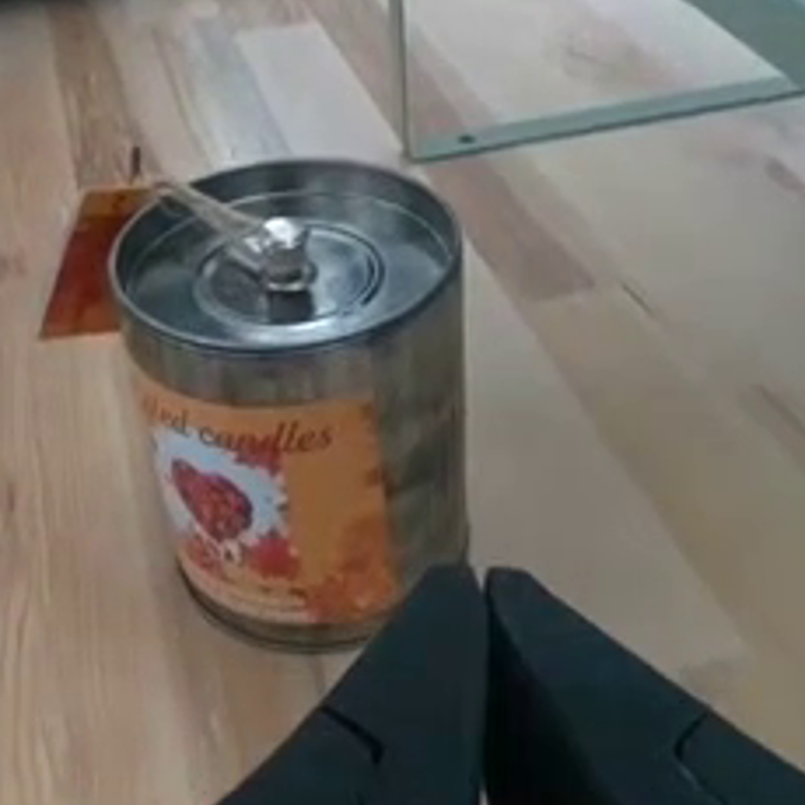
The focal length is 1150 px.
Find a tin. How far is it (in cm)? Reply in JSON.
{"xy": [295, 313], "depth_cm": 22.7}
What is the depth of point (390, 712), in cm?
7.3
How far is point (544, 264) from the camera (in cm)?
39.1
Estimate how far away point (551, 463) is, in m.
0.314
